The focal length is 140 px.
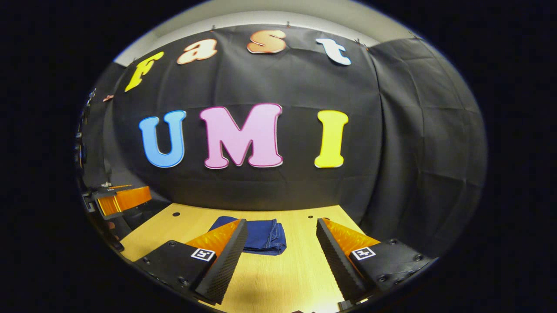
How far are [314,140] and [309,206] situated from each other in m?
0.411

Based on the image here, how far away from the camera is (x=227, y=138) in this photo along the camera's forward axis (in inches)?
22.74

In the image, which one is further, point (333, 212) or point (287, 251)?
point (333, 212)

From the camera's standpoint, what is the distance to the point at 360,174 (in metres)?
0.684

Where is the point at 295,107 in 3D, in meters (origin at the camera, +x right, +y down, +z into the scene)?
(0.071, -0.261, 0.570)

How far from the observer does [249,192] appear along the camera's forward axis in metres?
0.676

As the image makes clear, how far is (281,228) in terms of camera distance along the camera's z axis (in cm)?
56.2

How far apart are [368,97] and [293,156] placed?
568 millimetres

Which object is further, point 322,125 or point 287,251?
point 322,125

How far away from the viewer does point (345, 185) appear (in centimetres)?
69.6

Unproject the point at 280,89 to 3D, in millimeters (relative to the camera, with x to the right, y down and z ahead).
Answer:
(5, -350, 541)

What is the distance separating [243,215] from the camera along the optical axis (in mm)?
699

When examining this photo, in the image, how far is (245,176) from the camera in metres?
0.643

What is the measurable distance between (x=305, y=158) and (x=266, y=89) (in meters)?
0.391

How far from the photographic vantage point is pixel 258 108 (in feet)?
1.818

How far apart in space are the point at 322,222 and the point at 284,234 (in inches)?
18.51

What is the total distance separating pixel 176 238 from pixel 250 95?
0.820 metres

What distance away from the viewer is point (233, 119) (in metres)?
0.564

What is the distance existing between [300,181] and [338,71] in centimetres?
68.1

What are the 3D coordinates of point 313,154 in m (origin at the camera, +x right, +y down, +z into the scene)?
(0.155, -0.028, 0.629)
